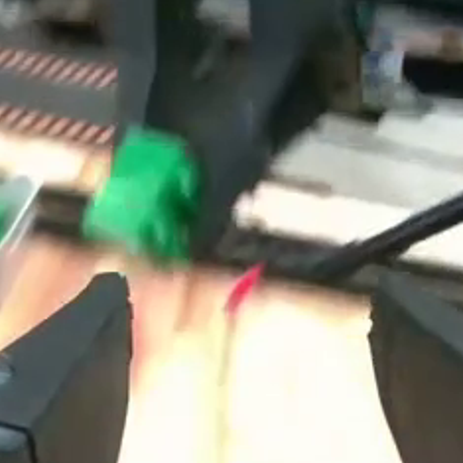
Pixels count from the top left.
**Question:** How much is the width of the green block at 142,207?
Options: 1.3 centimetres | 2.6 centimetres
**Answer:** 2.6 centimetres

